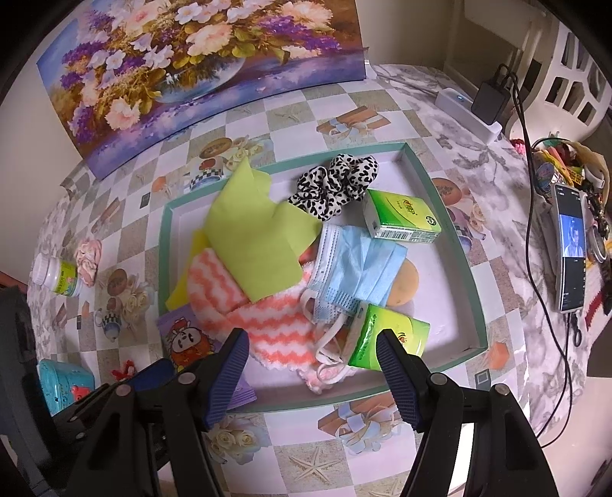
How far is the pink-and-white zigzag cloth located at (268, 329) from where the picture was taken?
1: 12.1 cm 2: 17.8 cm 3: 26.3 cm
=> 2
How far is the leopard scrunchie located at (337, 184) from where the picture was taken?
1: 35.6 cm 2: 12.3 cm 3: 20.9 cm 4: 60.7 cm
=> 3
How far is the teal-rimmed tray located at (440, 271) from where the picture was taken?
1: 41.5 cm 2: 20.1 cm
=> 2
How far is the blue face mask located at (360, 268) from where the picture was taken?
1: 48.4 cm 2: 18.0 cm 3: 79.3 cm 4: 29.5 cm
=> 2
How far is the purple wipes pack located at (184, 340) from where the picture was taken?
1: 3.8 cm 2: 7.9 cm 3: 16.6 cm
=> 3
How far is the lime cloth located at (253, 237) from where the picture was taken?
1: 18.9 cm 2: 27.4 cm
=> 1
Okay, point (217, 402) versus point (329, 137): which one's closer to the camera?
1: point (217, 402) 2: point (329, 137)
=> 1
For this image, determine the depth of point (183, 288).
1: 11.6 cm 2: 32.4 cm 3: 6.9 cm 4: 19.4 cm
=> 4
